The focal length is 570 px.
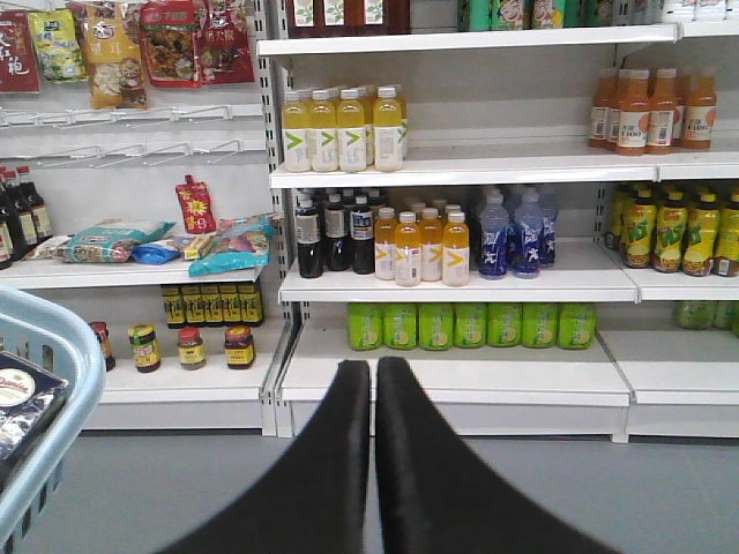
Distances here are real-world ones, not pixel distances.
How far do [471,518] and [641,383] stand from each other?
1.583 m

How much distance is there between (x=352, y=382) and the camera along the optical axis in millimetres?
103

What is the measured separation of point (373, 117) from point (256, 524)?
4.295 ft

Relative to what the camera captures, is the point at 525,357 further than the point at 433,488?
Yes

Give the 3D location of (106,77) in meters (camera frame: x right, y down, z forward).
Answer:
(-0.709, -0.492, 1.572)

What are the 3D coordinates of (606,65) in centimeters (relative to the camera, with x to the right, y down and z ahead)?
(63.3, -50.9, 151.4)

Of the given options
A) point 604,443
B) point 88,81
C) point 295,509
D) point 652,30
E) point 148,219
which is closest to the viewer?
point 295,509

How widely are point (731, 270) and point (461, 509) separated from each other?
5.309 ft

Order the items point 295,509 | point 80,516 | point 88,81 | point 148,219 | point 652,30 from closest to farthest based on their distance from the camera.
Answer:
point 295,509, point 652,30, point 80,516, point 88,81, point 148,219

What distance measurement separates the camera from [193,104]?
162.5cm

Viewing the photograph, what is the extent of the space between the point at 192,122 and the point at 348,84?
465 millimetres

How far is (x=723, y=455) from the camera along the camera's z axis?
1439mm

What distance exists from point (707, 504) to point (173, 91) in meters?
1.695

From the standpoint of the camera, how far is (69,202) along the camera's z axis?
5.772 feet

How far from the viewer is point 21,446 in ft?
0.912

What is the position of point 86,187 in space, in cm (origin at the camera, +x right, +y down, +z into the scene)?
(-84.8, -21.3, 173.9)

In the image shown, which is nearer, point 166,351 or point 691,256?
point 691,256

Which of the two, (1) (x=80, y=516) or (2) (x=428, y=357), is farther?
(2) (x=428, y=357)

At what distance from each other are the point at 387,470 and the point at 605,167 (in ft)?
4.454

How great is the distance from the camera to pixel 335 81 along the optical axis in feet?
5.145

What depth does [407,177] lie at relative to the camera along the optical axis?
4.401ft

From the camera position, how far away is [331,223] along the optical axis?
4.940 feet

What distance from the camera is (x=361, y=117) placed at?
1313 mm
